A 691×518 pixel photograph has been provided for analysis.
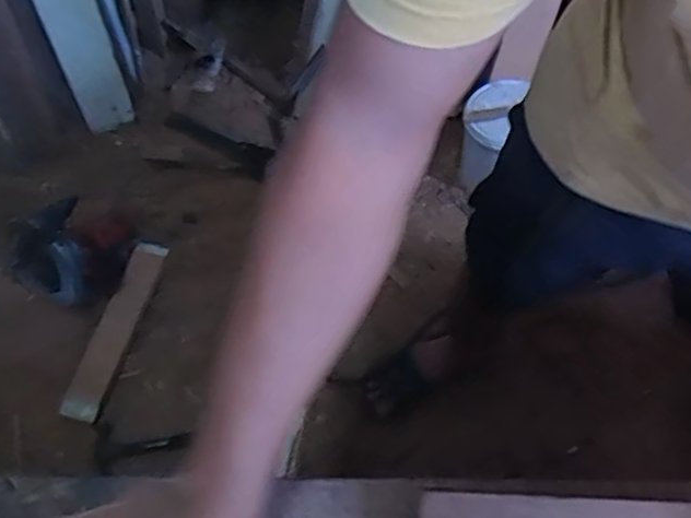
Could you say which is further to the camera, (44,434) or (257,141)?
(257,141)

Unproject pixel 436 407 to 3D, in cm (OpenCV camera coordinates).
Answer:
(18.3, 29.8, 124.5)

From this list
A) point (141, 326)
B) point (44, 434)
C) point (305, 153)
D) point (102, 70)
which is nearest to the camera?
point (305, 153)

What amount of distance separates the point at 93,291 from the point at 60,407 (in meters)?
0.24

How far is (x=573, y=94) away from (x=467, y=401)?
0.85m

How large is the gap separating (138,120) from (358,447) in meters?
0.95

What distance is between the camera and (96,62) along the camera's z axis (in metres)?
1.44

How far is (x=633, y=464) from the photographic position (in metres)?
1.15

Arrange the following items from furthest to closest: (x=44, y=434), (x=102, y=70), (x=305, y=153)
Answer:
(x=102, y=70), (x=44, y=434), (x=305, y=153)

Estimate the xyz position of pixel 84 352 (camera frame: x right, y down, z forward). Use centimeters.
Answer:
(-52.6, 18.8, 122.5)

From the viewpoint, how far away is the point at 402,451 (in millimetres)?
1210

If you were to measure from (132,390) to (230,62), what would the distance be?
806 millimetres

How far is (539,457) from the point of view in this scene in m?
1.19

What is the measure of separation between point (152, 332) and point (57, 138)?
598mm

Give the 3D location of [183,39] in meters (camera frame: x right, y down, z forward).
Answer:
(-0.408, -0.551, 1.535)

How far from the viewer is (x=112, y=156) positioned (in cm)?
147.5

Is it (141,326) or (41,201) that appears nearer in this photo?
(141,326)

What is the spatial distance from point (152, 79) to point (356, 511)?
1362mm

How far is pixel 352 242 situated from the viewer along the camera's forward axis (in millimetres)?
372

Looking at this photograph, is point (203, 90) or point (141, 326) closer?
point (141, 326)

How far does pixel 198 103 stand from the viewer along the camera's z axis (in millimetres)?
1533

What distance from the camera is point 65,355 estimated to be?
1.21 meters

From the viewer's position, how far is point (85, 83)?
143.3 cm
